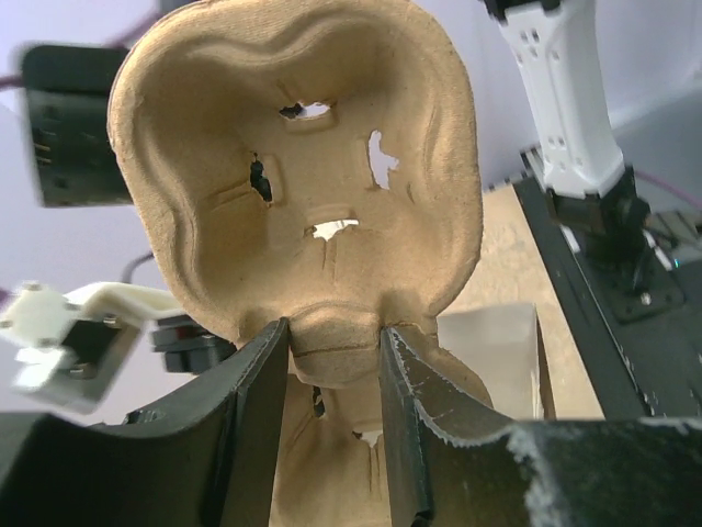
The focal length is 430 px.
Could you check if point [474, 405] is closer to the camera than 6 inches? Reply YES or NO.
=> YES
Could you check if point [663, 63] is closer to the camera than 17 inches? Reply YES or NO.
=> NO
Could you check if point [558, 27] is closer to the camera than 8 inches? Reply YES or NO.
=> NO
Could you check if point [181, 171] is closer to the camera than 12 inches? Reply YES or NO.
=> YES
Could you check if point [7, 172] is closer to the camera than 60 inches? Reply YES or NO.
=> YES
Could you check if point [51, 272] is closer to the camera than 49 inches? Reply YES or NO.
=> YES
